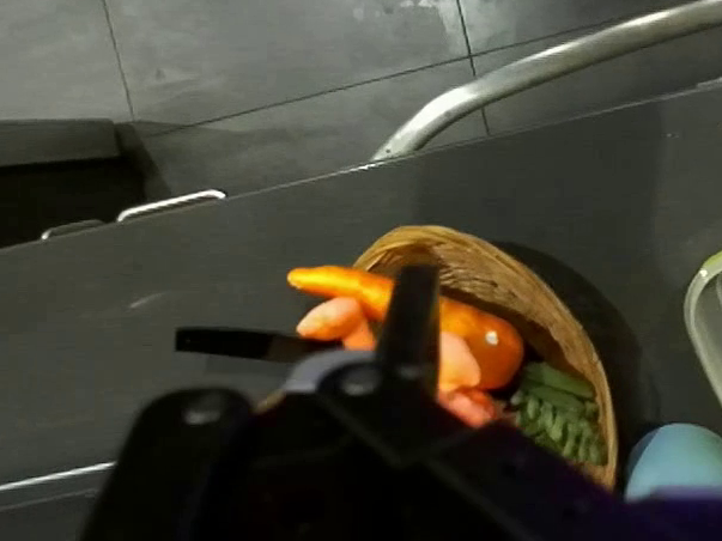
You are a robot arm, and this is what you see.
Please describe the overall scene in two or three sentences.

A dark gripper extends over a woven basket resting on a dark surface, with the basket holding a carrot-like orange item, other orange and pinkish items, and a bumpy green item. A light blue rounded object and part of a clear item with a pale green rim are visible at the right. Beyond the surface there are a curved metal bar and grey floor tiles.

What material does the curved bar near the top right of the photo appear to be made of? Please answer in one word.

Metal

What is the distance between the camera and the spot at pixel 711,370?

roughly 47 centimetres

